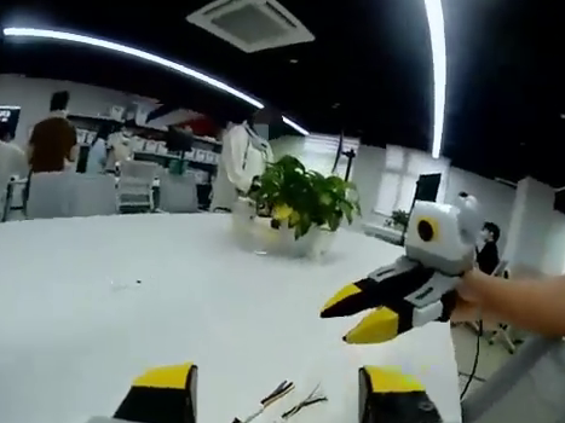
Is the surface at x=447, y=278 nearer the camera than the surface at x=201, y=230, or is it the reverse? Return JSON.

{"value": "surface at x=447, y=278"}

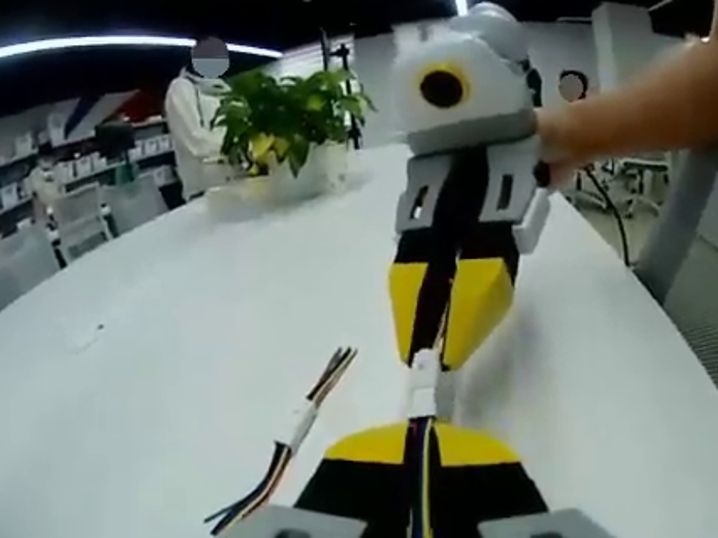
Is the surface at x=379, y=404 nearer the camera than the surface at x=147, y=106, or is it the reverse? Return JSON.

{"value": "surface at x=379, y=404"}

